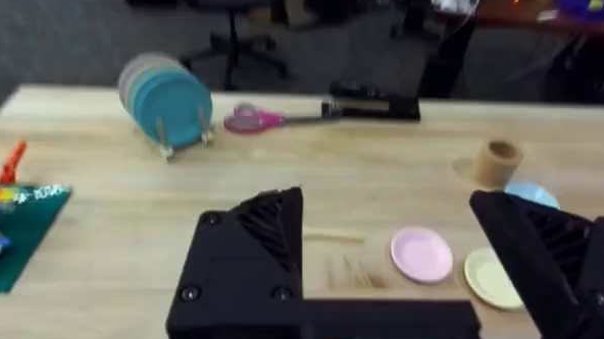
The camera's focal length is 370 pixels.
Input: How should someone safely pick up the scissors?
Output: Grip them by the pink handles and keep the blades closed and pointed away from people.
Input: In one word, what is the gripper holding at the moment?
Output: Nothing
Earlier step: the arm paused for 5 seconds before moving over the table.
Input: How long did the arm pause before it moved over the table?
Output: The arm paused for 5 seconds.
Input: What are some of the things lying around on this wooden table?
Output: Scissors, small plates, a rack of discs, a brown cylinder, a green mat
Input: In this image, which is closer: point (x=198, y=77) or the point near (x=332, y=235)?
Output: The point near (x=332, y=235).
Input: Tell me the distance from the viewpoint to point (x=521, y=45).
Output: Looks like 2.91 m.
